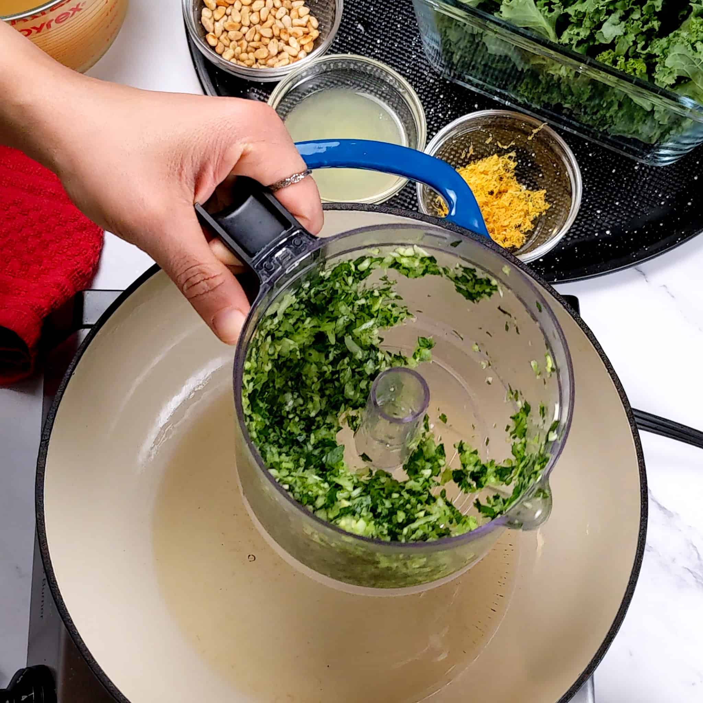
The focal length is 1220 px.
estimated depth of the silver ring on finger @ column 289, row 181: 47.3 centimeters.
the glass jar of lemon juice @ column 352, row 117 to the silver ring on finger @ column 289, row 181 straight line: 19.1 centimeters.
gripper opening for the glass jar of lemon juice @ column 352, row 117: 8.1 centimeters.
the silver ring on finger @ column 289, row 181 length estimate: 1.8 centimeters.
